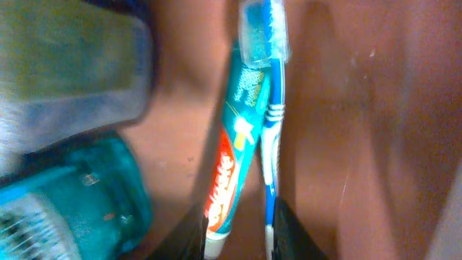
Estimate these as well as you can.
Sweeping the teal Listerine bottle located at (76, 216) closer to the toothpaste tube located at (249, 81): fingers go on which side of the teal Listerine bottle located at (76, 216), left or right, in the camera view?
Left
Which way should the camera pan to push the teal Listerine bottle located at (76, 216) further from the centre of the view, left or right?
Right
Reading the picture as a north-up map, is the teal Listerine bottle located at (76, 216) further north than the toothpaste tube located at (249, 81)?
No
